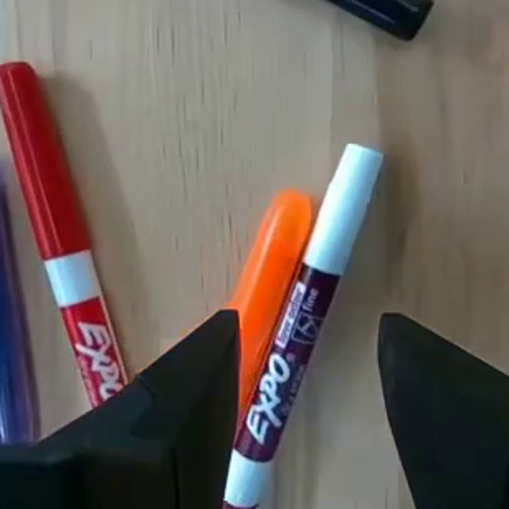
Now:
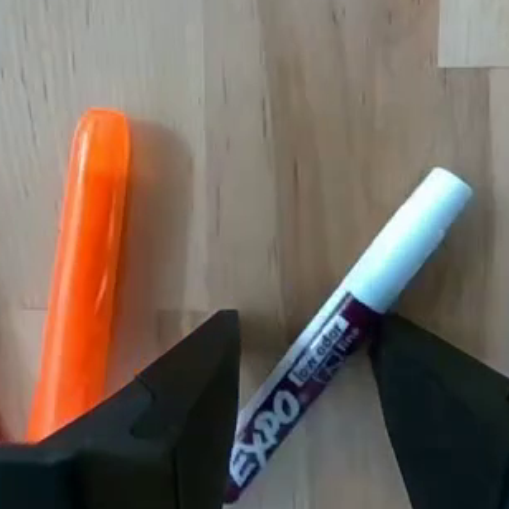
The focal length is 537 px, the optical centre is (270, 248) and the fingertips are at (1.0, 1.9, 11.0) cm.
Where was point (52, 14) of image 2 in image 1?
[206, 99]
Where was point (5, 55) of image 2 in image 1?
[167, 132]
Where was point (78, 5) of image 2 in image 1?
[228, 93]
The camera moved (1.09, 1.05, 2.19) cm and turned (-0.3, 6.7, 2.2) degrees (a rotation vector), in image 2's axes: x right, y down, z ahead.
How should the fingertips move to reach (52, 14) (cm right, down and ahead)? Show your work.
In image 1: (206, 99)
Lens distortion: small
Corrected for the turn = (206, 99) rotated by (0.3, -6.7, -2.2) degrees = (135, 97)
Parallax in x = 135 - 52 = 83 px
Pixels from centre = 135 - 270 = -135 px
Depth = (focal length * move right - pixels from centre * move ahead) / parallax = (537 * 1.09 - (-135) * 2.19) / 83 = (585.33 - (-295.65)) / 83 = 880.98 / 83 = 10.6 cm
Right of the camera = (x - centre x) * depth / focal length = (52 - 270) * 10.6 / 537 = -4.3 cm
Down from the camera = (y - centre y) * depth / focal length = (14 - 248) * 10.6 / 537 = -4.6 cm
From the fingertips = (right, down, depth) - fingertips = (-4.3, -4.6, 10.6) - (1.0, 1.9, 11.0) = (-5.3, -6.5, -0.4) cm
Between the fingers? no
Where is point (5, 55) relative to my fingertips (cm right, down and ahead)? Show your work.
In image 1: (167, 132)
Lens distortion: small
Corrected for the turn = (167, 132) rotated by (0.3, -6.7, -2.2) degrees = (95, 131)
Parallax in x = 95 - 5 = 90 px
Pixels from centre = 95 - 270 = -175 px
Depth = (focal length * move right - pixels from centre * move ahead) / parallax = (537 * 1.09 - (-175) * 2.19) / 90 = (585.33 - (-383.25)) / 90 = 968.58 / 90 = 10.8 cm
Right of the camera = (x - centre x) * depth / focal length = (5 - 270) * 10.8 / 537 = -5.3 cm
Down from the camera = (y - centre y) * depth / focal length = (55 - 248) * 10.8 / 537 = -3.9 cm
From the fingertips = (right, down, depth) - fingertips = (-5.3, -3.9, 10.8) - (1.0, 1.9, 11.0) = (-6.3, -5.8, -0.2) cm
Between the fingers? no
